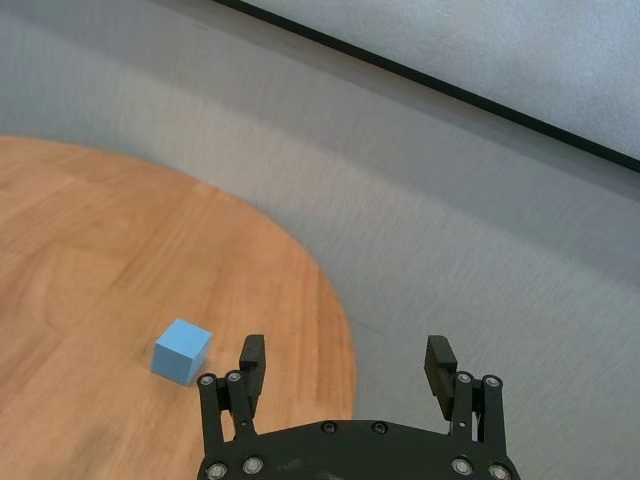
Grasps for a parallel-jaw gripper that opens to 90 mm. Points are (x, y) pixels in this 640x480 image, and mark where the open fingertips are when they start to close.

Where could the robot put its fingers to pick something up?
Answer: [[149, 345], [212, 373]]

